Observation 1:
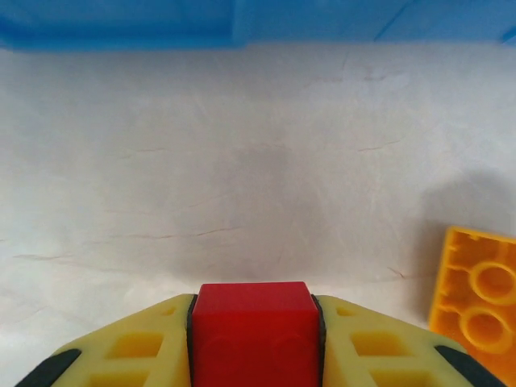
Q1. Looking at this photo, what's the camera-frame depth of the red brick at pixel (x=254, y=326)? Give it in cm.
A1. 7.6

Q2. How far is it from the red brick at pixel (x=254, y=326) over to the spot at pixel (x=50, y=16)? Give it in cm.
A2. 9.7

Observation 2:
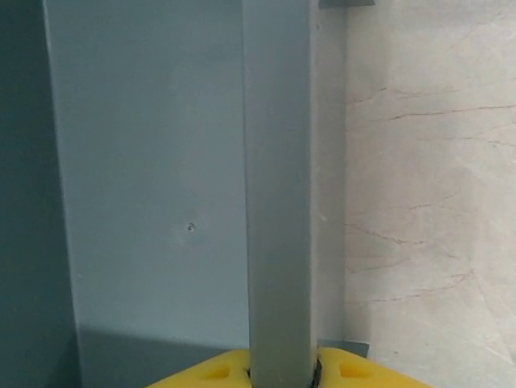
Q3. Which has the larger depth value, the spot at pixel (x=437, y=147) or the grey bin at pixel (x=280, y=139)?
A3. spot at pixel (x=437, y=147)

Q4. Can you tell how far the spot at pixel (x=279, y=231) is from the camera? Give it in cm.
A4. 6.8

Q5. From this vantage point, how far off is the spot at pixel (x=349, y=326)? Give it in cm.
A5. 18.8

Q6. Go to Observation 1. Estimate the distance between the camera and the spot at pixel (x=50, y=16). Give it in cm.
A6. 8.4

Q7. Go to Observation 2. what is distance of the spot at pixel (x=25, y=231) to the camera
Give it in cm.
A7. 20.0

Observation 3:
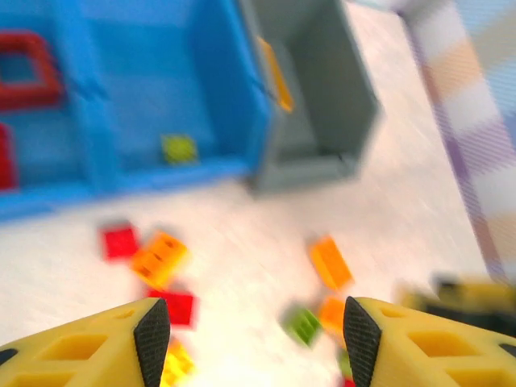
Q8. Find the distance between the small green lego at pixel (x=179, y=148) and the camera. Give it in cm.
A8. 34.7

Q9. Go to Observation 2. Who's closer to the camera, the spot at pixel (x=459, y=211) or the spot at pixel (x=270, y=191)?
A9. spot at pixel (x=270, y=191)

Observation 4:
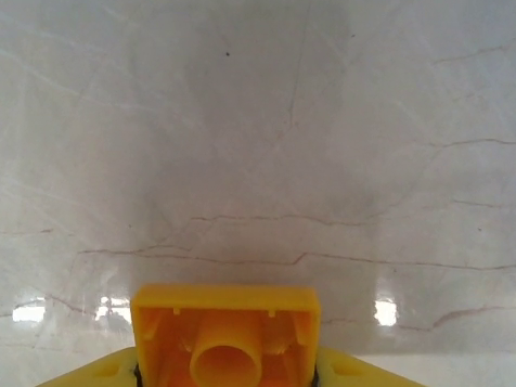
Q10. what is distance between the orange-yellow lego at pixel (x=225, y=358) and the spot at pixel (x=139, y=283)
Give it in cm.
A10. 3.0

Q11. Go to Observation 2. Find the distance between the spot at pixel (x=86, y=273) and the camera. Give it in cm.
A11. 21.8

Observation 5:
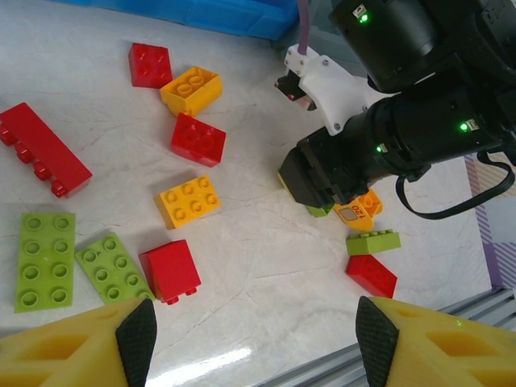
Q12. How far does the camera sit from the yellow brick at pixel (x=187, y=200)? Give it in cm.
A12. 26.9

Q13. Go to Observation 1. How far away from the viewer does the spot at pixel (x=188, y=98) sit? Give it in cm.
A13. 12.3

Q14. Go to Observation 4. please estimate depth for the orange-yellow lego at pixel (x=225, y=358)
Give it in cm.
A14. 7.7

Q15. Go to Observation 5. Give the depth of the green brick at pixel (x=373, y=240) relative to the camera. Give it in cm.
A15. 36.9

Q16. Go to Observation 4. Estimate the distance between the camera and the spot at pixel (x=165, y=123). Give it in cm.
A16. 8.5

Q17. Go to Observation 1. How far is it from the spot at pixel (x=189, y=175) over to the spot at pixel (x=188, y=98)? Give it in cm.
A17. 3.0

